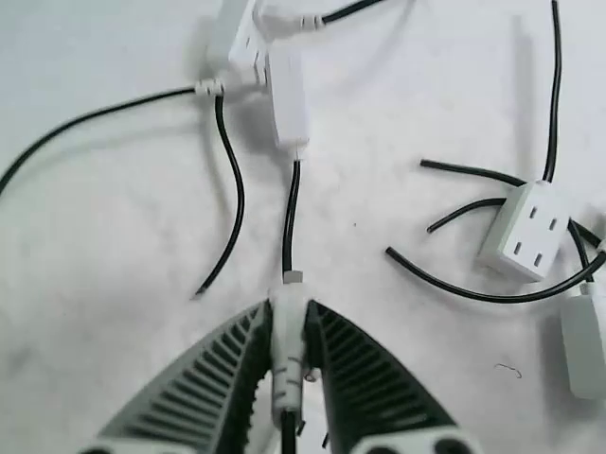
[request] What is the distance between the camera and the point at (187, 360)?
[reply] It's 96 mm away.
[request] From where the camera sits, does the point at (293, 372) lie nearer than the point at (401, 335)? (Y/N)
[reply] Y
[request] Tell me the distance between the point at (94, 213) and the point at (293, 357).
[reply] About 172 mm apart.
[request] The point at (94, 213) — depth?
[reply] Roughly 235 mm from the viewpoint.
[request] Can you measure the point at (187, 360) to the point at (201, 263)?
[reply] About 137 mm, straight-line.
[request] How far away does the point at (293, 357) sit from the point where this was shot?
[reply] It's 112 mm away.
